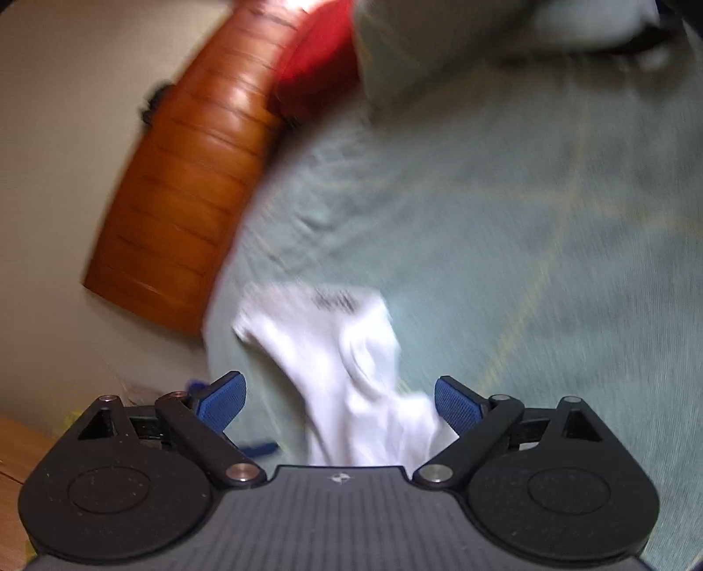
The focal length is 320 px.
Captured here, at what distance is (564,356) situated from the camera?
135 mm

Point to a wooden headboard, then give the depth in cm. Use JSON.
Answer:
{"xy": [189, 176], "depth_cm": 107.1}

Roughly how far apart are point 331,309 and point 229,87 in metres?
1.17

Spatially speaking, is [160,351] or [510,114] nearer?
[510,114]

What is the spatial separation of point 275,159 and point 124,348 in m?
1.00

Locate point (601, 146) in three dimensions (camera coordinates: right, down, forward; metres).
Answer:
(0.166, -0.099, 0.141)

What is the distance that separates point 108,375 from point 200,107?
1.19m

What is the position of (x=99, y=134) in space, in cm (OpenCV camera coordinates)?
(-97.9, -68.1, 93.1)

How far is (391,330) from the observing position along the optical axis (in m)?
0.26

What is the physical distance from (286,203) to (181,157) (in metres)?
0.65

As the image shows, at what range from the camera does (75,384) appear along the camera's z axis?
1089 millimetres

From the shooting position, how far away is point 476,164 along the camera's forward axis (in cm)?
24.6

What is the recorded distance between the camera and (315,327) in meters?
0.38

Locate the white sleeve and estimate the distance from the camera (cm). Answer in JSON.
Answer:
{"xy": [343, 351], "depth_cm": 29.6}

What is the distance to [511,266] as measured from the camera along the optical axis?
0.18m

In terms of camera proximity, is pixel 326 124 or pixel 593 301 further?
pixel 326 124

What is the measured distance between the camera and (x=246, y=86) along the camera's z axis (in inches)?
41.69

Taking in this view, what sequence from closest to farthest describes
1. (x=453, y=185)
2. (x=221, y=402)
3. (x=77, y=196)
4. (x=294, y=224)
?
(x=221, y=402) < (x=453, y=185) < (x=294, y=224) < (x=77, y=196)

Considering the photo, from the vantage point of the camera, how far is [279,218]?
0.74m
